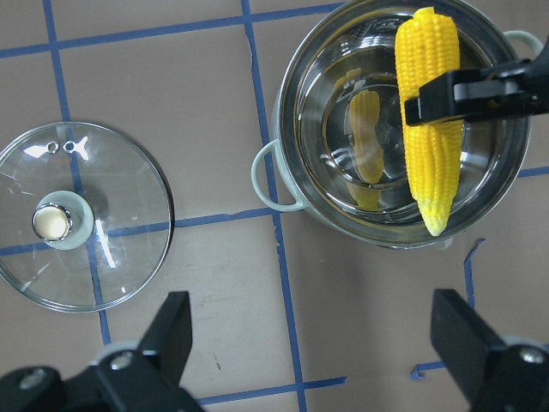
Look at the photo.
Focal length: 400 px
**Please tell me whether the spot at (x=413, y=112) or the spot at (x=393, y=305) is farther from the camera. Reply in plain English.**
Out of the spot at (x=413, y=112) and the spot at (x=393, y=305), the one further from the camera is the spot at (x=393, y=305).

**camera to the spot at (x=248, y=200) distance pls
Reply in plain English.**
The estimated depth of the spot at (x=248, y=200) from the camera is 507 mm.

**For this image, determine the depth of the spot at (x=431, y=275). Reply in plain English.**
The depth at the spot at (x=431, y=275) is 521 mm.

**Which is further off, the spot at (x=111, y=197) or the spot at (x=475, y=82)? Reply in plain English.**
Comparing the spot at (x=475, y=82) and the spot at (x=111, y=197), the more distant object is the spot at (x=111, y=197).

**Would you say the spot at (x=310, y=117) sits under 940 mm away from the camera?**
Yes

